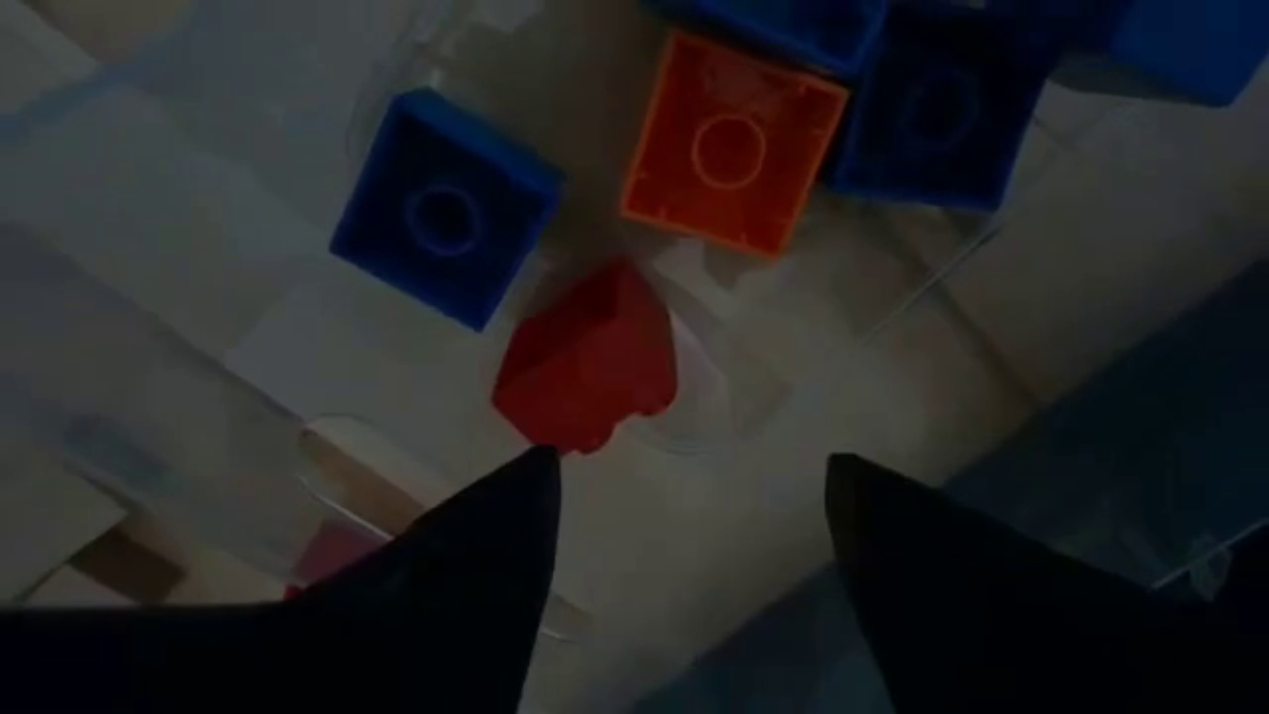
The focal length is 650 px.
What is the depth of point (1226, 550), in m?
0.137
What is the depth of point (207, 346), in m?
0.154
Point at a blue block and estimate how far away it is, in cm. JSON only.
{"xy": [445, 205], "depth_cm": 11.9}
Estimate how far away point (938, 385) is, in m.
0.166
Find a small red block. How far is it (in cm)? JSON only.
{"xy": [585, 361], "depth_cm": 12.1}
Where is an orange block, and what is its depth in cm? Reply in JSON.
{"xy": [736, 139], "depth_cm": 11.4}
